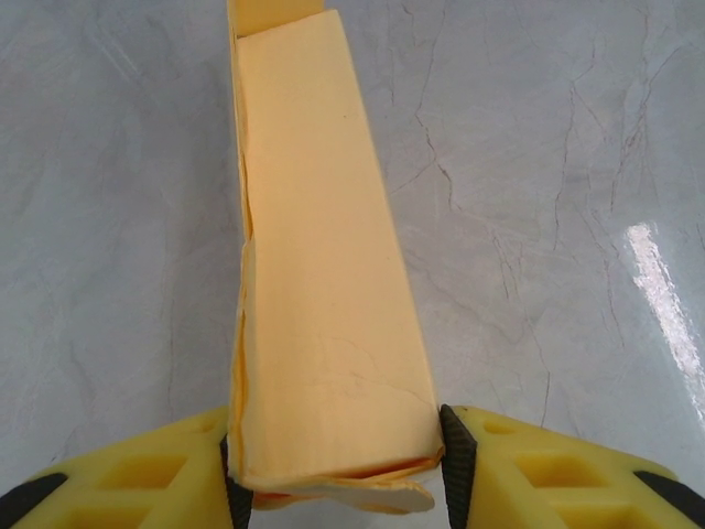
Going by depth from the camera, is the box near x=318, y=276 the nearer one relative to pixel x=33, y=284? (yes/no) yes
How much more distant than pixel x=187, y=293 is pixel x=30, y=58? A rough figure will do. about 14 centimeters
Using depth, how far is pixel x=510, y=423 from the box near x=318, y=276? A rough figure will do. about 5 centimeters
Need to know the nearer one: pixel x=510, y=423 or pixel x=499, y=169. pixel x=510, y=423
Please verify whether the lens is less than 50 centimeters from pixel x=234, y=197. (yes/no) yes
